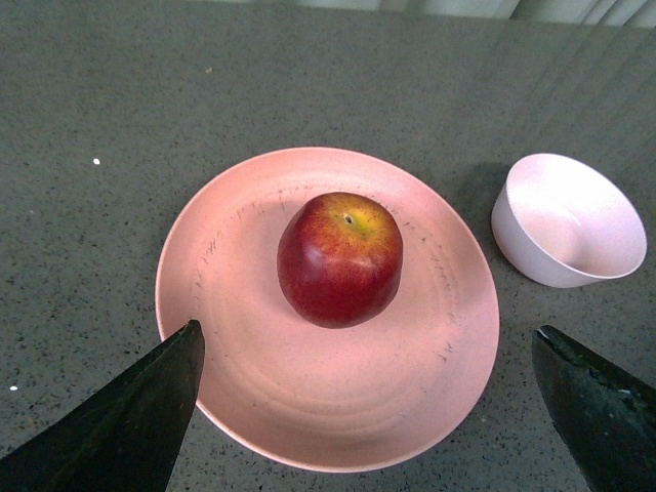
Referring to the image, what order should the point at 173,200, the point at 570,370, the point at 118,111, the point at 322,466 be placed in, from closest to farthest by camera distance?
the point at 570,370
the point at 322,466
the point at 173,200
the point at 118,111

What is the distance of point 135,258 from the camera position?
0.273 m

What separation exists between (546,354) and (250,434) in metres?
0.169

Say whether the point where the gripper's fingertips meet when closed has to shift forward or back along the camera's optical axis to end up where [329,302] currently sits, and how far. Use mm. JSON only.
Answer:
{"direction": "forward", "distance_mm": 125}

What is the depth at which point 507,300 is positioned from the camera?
0.313 m

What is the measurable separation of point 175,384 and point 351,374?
0.187 meters

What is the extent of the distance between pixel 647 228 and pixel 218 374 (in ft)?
1.355

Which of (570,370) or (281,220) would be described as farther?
(281,220)

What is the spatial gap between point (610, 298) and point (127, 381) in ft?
1.226

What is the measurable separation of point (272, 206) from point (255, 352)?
11.3cm

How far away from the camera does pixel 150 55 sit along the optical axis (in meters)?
0.385

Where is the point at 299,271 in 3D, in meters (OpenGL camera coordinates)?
(-0.015, -0.011, -0.231)

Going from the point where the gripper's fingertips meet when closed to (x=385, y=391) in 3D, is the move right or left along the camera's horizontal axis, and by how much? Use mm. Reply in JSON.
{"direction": "right", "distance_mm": 28}

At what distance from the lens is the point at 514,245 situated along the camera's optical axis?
0.310 meters

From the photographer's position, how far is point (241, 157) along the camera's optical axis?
339 mm

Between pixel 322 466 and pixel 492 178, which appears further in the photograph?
pixel 492 178

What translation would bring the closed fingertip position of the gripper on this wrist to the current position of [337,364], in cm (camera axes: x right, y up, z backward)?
(-0.2, -5.0, -15.9)

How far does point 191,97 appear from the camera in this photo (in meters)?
0.365

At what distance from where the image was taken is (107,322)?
0.248 metres

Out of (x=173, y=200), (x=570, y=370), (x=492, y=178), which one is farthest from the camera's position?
(x=492, y=178)

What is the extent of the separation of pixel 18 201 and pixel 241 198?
15.1cm

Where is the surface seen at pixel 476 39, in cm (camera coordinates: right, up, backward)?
(19.1, 27.3, -52.1)

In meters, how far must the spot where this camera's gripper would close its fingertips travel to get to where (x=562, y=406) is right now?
0.046

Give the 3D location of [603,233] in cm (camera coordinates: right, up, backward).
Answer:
(23.1, 1.6, -33.9)

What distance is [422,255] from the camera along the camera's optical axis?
31.4 centimetres

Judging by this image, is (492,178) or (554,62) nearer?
(492,178)

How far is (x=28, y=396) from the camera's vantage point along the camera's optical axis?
219mm
